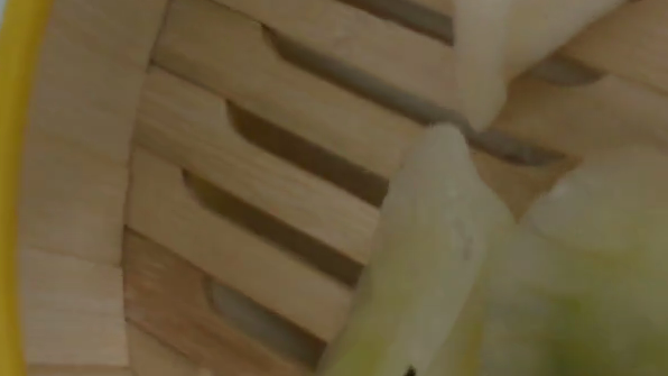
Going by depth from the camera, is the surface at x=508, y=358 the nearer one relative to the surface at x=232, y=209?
Yes.
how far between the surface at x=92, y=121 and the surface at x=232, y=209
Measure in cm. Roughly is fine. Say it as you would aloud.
Three centimetres.
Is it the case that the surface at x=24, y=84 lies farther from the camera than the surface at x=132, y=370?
No.
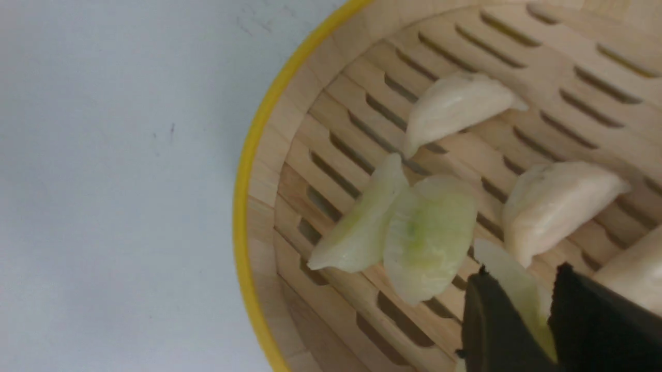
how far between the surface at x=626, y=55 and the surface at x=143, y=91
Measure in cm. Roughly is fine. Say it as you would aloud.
Thirty centimetres.
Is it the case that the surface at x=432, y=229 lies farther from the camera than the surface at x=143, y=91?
No.
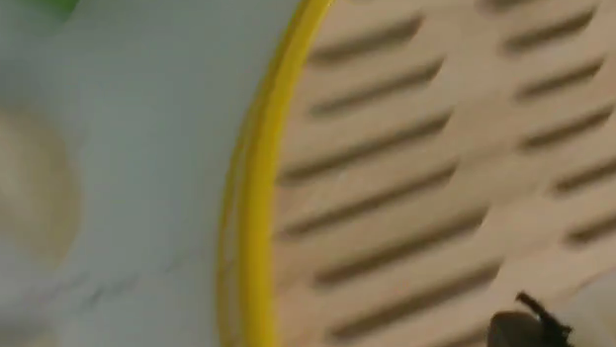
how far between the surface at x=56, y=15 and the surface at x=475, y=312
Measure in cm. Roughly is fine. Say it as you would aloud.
Fifteen centimetres.
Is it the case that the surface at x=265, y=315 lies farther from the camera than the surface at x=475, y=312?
No.
